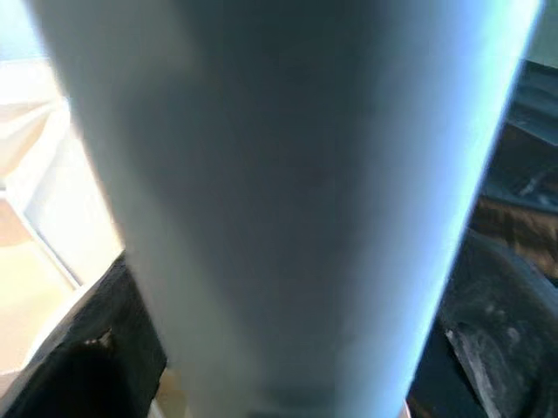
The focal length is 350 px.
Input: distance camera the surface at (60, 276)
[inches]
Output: 7.6 inches
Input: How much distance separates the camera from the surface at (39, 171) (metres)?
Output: 0.251 metres
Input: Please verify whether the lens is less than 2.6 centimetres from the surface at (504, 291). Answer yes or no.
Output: no
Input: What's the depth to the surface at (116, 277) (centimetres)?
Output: 6.7 centimetres
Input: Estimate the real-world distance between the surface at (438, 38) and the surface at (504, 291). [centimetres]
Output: 4.5 centimetres
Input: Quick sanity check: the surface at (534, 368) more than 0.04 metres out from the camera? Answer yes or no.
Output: yes
